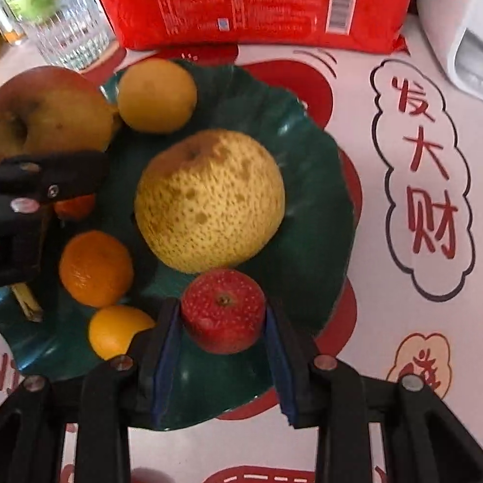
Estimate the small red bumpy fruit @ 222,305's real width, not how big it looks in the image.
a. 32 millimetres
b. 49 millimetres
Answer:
a. 32 millimetres
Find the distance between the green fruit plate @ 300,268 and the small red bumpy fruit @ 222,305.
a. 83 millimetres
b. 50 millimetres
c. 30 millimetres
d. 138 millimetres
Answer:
b. 50 millimetres
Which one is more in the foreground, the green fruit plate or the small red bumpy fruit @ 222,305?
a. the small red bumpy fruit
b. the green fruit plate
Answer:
a. the small red bumpy fruit
